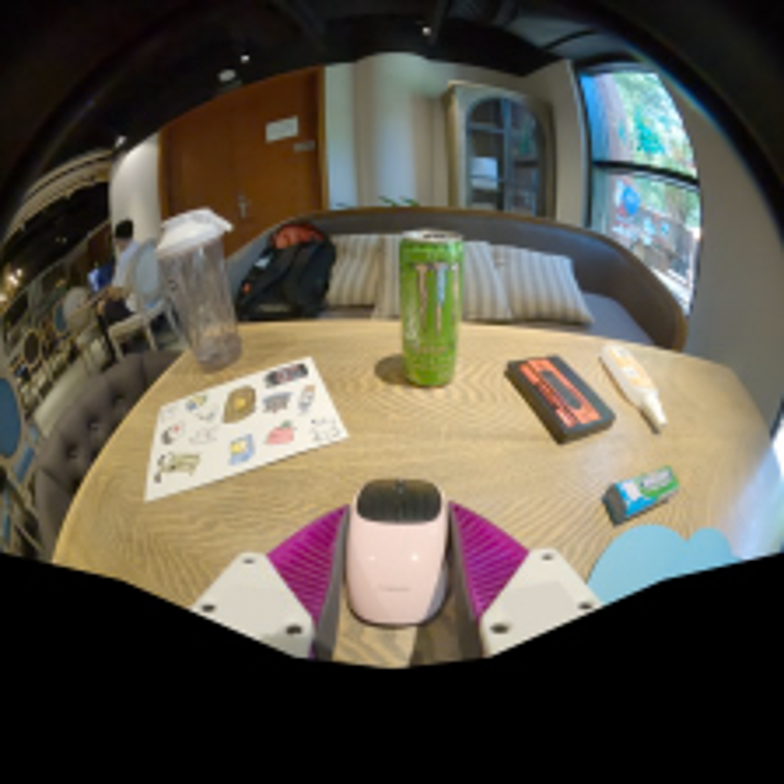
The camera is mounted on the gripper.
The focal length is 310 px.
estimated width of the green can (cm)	5.4
